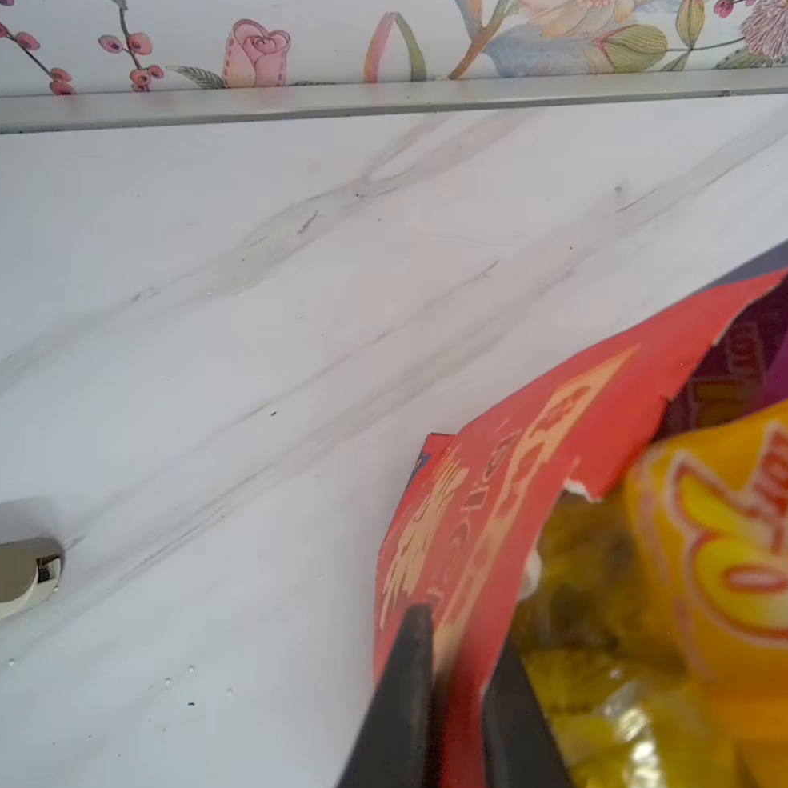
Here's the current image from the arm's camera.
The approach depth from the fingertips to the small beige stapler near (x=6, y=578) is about 12 cm.
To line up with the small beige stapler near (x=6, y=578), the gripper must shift left.
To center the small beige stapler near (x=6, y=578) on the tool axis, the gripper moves 22 cm to the left and 14 cm down.
